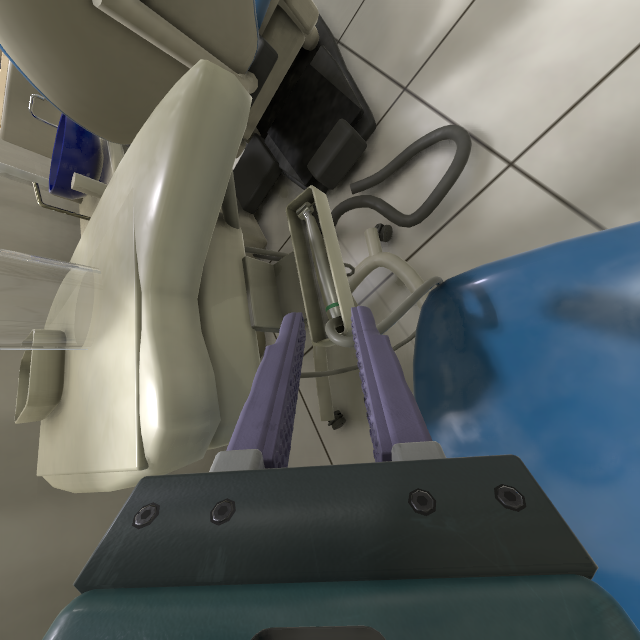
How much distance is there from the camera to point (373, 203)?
2.440ft

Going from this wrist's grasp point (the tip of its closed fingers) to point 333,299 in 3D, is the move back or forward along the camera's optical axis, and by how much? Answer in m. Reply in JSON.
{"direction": "forward", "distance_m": 0.070}

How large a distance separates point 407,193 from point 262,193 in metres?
0.66

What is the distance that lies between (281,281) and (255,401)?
227 mm

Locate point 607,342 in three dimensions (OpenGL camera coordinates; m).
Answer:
(0.201, -0.016, -0.197)

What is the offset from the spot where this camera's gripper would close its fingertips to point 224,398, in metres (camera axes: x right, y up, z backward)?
(-0.082, -0.063, -0.061)

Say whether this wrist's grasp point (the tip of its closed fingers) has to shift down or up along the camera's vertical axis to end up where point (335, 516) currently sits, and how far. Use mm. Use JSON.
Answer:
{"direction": "down", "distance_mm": 34}

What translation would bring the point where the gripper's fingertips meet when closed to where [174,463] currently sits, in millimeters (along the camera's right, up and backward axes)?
(-100, -92, -15)

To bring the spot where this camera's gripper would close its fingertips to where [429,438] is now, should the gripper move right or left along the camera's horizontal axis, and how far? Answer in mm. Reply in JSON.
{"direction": "right", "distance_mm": 24}

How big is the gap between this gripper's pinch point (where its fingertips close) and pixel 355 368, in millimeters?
318

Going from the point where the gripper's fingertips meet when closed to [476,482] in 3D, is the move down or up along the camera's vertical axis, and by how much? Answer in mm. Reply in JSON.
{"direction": "down", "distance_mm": 29}

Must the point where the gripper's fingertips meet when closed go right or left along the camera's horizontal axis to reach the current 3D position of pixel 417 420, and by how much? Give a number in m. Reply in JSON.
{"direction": "right", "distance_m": 0.023}

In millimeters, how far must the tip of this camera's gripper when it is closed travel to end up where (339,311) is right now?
68

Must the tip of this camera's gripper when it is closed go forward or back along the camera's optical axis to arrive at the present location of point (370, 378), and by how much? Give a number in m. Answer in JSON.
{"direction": "back", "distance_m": 0.067}

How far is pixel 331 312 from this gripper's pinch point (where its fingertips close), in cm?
6.9

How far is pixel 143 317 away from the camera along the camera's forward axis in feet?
0.66

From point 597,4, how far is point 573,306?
0.86 meters

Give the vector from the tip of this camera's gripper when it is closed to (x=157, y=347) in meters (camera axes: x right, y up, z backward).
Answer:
(-0.114, -0.017, -0.020)

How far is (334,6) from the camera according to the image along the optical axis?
1.12m

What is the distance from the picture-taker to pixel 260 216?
4.265ft
